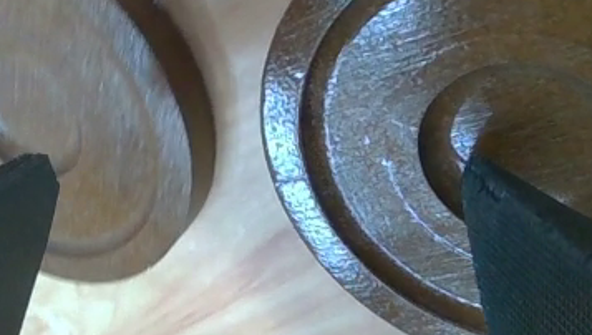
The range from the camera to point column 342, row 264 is 167mm.
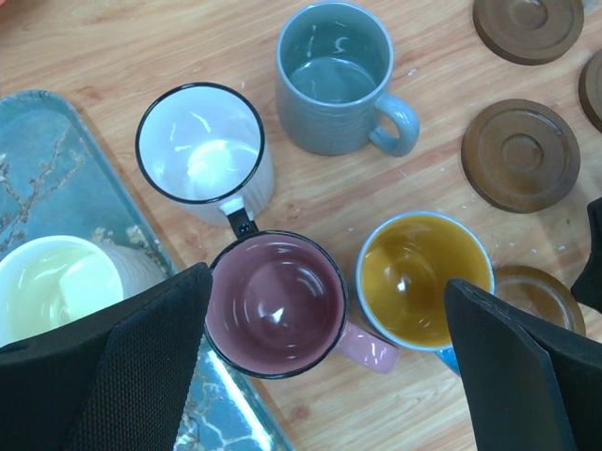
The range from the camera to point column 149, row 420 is 103mm.
